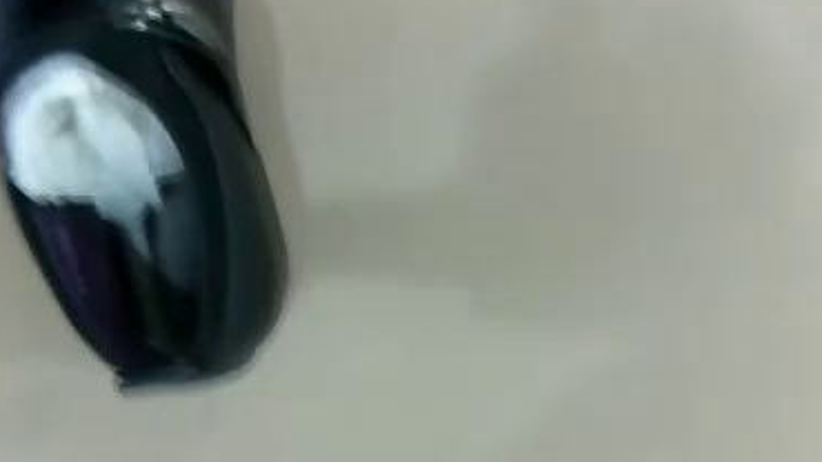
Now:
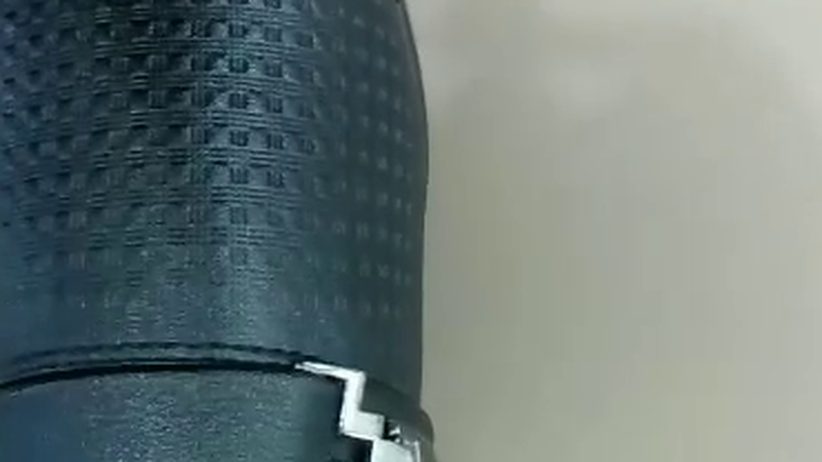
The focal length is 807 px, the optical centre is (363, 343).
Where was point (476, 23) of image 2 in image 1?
out of view
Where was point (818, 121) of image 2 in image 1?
[304, 453]
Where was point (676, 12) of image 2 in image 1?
[209, 434]
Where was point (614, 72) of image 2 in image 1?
out of view
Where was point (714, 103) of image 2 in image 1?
out of view
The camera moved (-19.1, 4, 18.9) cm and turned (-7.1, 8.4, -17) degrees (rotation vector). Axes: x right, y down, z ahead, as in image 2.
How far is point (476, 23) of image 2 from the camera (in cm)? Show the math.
In image 1: out of view, so can't triangulate
Depth ~ 16.0 cm
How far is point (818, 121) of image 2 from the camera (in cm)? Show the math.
In image 1: (304, 453)
Lens distortion: too large to triangulate
Depth ~ 16.3 cm
